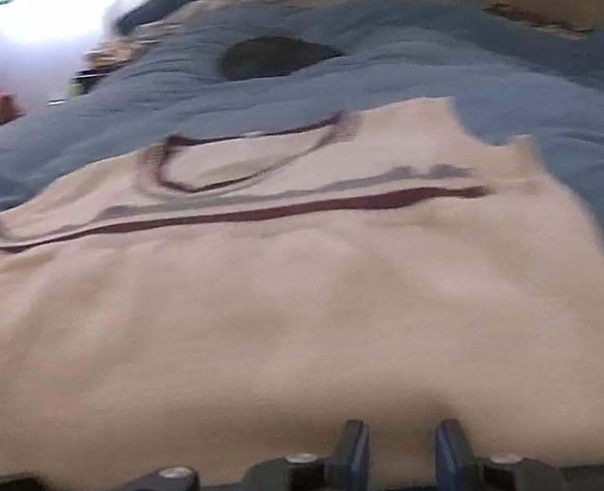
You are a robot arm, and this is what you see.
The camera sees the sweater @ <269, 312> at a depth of 209 mm.
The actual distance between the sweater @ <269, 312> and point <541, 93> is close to 433 mm.
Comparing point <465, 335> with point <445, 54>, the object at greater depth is point <445, 54>.
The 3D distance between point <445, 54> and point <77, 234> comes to 922 mm.
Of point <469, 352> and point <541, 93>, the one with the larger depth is point <541, 93>.
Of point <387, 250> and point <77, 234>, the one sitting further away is point <77, 234>.
